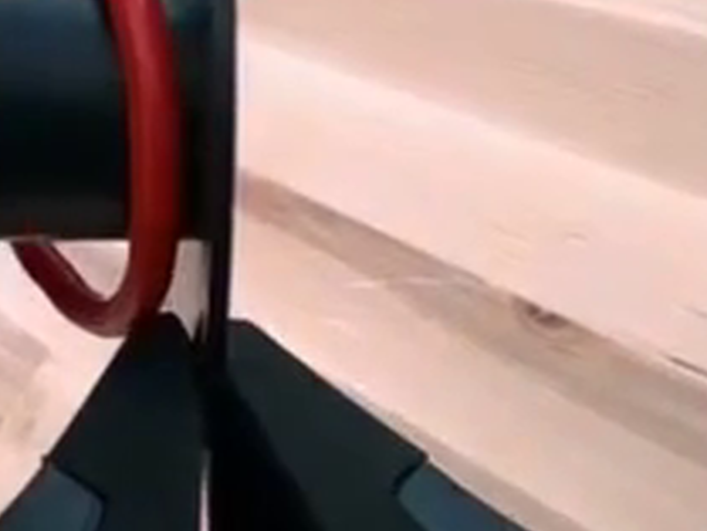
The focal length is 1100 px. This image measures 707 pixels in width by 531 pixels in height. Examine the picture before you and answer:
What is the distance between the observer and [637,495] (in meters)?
0.28

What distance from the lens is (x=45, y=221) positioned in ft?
0.36

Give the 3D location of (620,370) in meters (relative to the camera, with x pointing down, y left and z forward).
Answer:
(0.025, -0.063, 0.294)

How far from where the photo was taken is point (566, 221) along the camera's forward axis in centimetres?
31.5

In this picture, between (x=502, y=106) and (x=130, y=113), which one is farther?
(x=502, y=106)

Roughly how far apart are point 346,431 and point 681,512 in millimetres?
212

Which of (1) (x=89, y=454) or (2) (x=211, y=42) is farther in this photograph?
(2) (x=211, y=42)

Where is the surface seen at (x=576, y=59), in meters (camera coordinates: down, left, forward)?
(-0.060, -0.063, 0.335)

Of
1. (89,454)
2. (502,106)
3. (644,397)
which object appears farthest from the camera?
(502,106)

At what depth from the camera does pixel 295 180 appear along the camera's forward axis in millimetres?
358

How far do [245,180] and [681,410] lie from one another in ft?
0.49

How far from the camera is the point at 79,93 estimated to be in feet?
0.35

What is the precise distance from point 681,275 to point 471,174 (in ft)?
0.21

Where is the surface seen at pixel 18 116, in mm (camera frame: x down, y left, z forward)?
(-15, 33, 105)

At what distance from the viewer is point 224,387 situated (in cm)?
8.7

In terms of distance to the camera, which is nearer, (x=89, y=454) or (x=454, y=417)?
(x=89, y=454)

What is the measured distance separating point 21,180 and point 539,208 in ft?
0.75

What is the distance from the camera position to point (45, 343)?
0.37 metres

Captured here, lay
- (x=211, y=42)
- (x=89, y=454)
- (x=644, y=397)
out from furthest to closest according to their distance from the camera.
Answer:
(x=644, y=397), (x=211, y=42), (x=89, y=454)

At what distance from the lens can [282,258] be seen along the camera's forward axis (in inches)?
13.68

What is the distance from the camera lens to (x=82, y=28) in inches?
4.26

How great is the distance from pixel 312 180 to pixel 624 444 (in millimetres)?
124
